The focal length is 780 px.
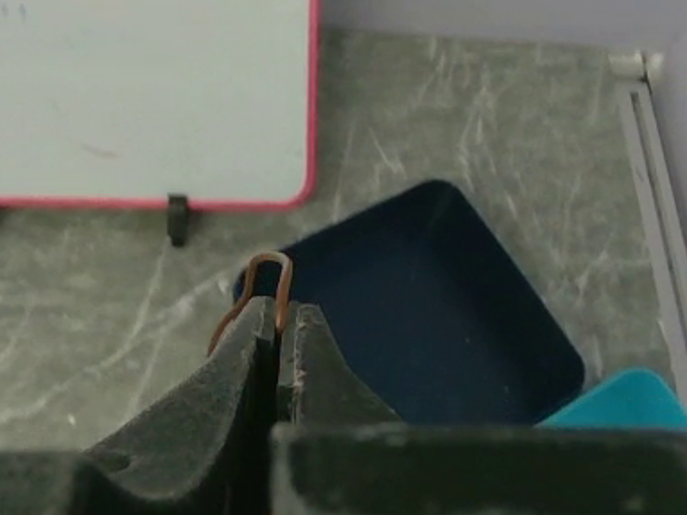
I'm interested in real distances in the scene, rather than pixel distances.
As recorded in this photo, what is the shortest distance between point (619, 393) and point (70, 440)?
0.369m

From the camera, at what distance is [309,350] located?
112mm

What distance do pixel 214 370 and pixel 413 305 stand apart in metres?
0.490

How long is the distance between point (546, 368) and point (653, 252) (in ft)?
0.525

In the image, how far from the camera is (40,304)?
558mm

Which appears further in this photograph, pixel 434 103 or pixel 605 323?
pixel 434 103

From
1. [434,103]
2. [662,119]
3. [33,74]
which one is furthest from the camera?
[662,119]

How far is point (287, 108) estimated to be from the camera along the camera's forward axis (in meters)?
0.551

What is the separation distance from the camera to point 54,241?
579 mm

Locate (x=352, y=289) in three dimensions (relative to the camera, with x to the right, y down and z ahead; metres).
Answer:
(0.006, 0.024, 0.588)

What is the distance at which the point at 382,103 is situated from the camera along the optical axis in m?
0.667

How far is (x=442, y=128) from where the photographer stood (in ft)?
2.175

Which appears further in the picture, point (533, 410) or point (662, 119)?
point (662, 119)

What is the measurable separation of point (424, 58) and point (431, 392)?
30.3 centimetres

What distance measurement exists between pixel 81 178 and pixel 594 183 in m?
0.413

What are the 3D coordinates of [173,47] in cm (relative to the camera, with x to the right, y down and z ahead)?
(-11.9, -14.7, 53.4)

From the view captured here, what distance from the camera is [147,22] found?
528 mm

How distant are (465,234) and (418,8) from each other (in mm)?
227

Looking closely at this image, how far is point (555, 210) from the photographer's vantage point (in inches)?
25.29

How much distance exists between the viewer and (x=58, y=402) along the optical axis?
1.743 feet

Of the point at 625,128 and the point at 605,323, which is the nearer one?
the point at 605,323

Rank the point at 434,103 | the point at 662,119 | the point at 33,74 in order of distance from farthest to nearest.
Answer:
the point at 662,119 > the point at 434,103 > the point at 33,74

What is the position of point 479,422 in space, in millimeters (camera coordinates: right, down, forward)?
(96, 116, 558)
